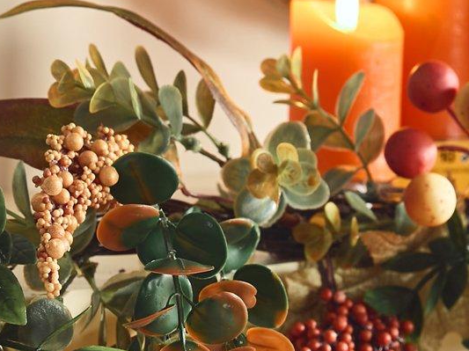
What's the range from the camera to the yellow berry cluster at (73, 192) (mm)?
I'd say 903mm.
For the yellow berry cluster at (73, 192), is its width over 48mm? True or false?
false
